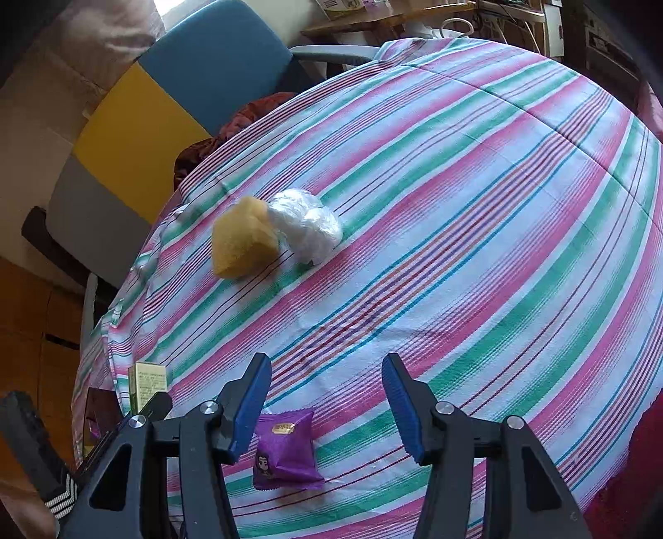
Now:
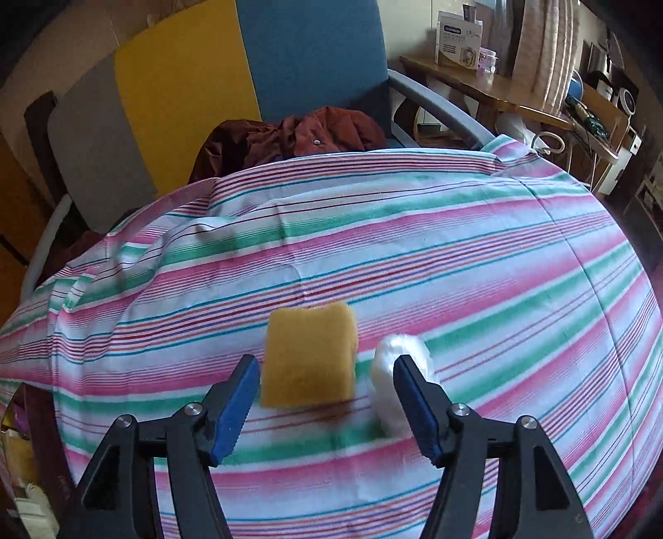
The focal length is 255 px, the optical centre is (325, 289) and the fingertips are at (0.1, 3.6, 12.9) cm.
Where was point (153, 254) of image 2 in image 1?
[156, 249]
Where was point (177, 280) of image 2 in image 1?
[173, 252]
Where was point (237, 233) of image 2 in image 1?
[198, 205]
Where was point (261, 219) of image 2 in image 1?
[209, 189]
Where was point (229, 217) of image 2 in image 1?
[191, 199]
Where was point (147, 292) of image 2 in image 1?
[158, 269]
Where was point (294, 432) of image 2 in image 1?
[250, 296]
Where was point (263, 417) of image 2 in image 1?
[231, 296]
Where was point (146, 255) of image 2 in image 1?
[152, 251]
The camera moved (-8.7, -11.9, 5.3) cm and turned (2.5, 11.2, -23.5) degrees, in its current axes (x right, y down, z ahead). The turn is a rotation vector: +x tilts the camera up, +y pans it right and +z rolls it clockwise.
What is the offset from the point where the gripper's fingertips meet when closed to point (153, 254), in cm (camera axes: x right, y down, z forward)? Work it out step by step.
Match in image 1: (156, 249)
Lens distortion: too large to triangulate
Depth by eye ≈ 21.6 cm
Right of the camera ≈ -17.7 cm
Down from the camera ≈ -3.6 cm
From the fingertips = (right, down, depth) - fingertips = (-17.7, -3.6, 21.6) - (0.1, 3.6, 12.9) = (-17.8, -7.2, 8.7) cm
Would the fingertips close on that exact spot? no
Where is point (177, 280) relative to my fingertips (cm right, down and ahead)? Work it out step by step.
Match in image 1: (173, 252)
Lens distortion: too large to triangulate
Depth by eye ≈ 20.5 cm
Right of the camera ≈ -13.6 cm
Down from the camera ≈ -0.9 cm
From the fingertips = (right, down, depth) - fingertips = (-13.6, -0.9, 20.5) - (0.1, 3.6, 12.9) = (-13.7, -4.5, 7.6) cm
Would the fingertips close on that exact spot? no
